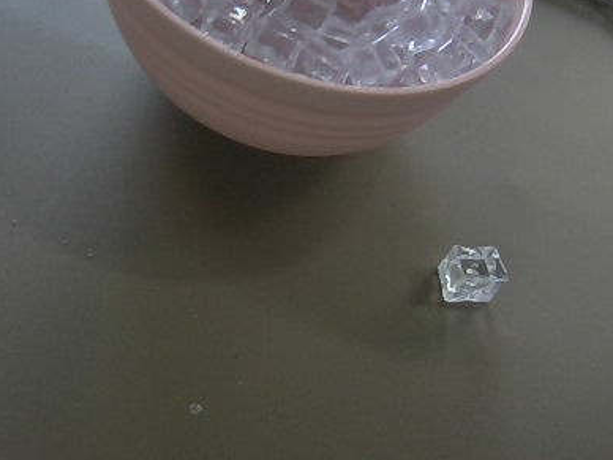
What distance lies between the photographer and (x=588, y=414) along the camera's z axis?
341 millimetres

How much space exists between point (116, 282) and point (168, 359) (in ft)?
0.143

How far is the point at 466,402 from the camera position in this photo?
0.330m

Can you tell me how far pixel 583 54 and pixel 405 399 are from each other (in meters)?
0.300

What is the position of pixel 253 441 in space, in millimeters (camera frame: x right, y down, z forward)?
(-21, 86, 296)

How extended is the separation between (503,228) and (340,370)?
132mm

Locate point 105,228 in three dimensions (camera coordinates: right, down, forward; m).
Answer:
(-0.093, -0.001, 0.337)

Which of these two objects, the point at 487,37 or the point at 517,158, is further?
the point at 517,158

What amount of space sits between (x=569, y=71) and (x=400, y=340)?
25.3 centimetres

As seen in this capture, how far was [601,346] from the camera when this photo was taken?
36.7cm

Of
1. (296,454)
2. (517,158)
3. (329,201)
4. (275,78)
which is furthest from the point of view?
(517,158)

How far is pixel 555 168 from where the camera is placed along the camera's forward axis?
0.437 m

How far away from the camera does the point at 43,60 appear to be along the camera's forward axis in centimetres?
38.9

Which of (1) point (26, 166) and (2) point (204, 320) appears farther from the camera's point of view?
(1) point (26, 166)

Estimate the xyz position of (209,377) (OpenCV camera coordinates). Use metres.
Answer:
(-0.041, 0.062, 0.308)

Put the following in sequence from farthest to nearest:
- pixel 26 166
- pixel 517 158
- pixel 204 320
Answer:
pixel 517 158 > pixel 26 166 > pixel 204 320

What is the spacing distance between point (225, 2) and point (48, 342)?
17.2 centimetres

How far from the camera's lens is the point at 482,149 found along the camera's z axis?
1.418 feet

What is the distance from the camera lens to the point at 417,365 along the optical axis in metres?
0.335

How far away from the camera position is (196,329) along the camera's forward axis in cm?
31.9

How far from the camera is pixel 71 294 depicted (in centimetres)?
31.4

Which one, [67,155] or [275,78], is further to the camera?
[67,155]

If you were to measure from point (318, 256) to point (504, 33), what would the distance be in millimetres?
131
